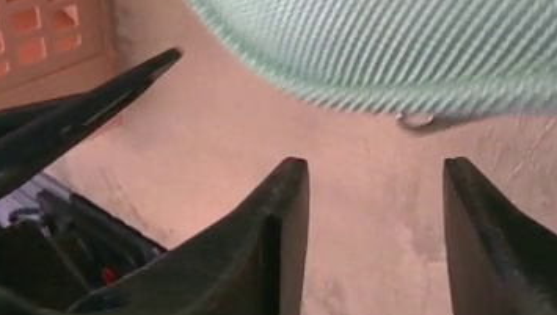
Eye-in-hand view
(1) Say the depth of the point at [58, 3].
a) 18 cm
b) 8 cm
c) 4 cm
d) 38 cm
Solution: d) 38 cm
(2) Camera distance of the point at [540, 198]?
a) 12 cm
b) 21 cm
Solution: b) 21 cm
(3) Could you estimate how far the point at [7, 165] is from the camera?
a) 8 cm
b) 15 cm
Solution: b) 15 cm
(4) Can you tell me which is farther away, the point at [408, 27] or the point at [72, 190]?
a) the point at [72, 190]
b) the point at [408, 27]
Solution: a) the point at [72, 190]
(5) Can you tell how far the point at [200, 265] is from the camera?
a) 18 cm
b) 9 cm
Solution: b) 9 cm
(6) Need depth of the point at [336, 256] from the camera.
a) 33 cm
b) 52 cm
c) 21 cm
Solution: a) 33 cm
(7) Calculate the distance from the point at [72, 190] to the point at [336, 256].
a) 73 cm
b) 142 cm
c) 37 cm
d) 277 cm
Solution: c) 37 cm
